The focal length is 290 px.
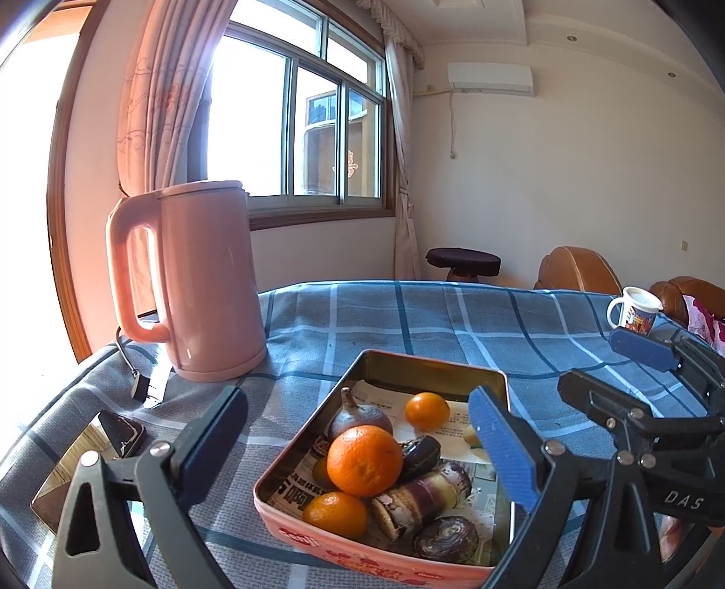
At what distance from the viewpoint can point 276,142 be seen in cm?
130.5

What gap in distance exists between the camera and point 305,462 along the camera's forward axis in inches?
7.33

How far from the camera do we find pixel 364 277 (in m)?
2.146

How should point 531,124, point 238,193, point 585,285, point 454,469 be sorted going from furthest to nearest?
point 531,124, point 585,285, point 238,193, point 454,469

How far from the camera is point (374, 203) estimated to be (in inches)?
87.76

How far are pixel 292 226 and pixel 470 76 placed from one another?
84.78 inches

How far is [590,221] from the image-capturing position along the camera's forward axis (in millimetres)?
1824

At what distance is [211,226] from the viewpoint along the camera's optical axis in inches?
10.54

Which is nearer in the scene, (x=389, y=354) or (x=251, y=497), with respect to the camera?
(x=251, y=497)

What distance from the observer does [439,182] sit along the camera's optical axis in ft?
7.971

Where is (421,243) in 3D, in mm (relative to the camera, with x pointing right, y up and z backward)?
(563, 493, -2652)

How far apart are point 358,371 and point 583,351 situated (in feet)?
1.252

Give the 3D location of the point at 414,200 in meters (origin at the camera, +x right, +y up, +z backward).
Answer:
(0.491, 0.893, -2.579)

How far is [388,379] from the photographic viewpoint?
0.300 meters

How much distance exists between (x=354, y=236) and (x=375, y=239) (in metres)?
0.314

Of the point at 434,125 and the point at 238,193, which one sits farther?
the point at 434,125

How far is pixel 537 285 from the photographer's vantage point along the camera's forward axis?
1988mm

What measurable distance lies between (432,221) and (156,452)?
8.853 feet

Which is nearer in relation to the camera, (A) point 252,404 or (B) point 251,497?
(B) point 251,497

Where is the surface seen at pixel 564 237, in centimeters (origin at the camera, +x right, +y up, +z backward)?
(175.4, 51.5, -198.9)

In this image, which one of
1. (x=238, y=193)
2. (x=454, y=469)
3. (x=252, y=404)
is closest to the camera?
(x=454, y=469)

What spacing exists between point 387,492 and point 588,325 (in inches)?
20.36

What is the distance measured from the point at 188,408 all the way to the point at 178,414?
0.046ft
